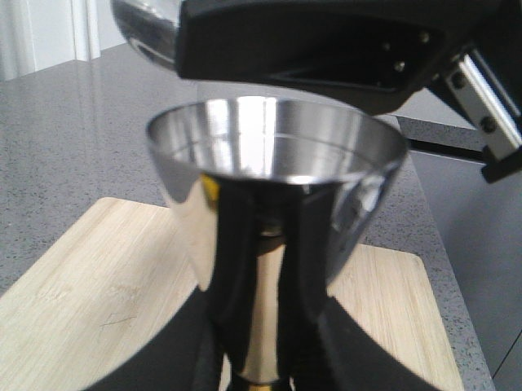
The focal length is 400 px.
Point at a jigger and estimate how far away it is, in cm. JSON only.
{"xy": [276, 182], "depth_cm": 5.8}
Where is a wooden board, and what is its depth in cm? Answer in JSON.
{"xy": [109, 284], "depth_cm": 26.8}
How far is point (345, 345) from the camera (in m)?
0.072
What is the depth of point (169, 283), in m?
0.275
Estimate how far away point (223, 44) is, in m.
0.094
